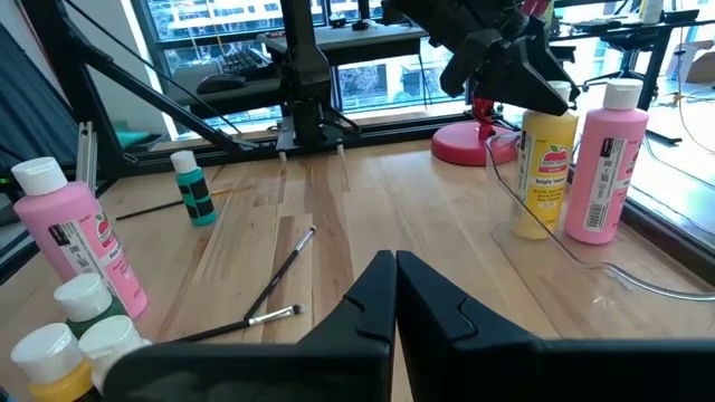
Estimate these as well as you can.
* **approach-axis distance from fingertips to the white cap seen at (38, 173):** 16.8 cm
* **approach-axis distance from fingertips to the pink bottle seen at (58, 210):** 16.5 cm
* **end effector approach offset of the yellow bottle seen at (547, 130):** 24.5 cm
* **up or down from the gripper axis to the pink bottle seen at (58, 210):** down
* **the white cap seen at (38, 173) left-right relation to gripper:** left
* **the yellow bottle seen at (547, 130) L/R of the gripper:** right
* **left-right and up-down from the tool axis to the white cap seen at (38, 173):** left: 26.1 cm, then down: 2.1 cm
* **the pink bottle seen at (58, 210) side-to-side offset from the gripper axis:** left: 25.1 cm
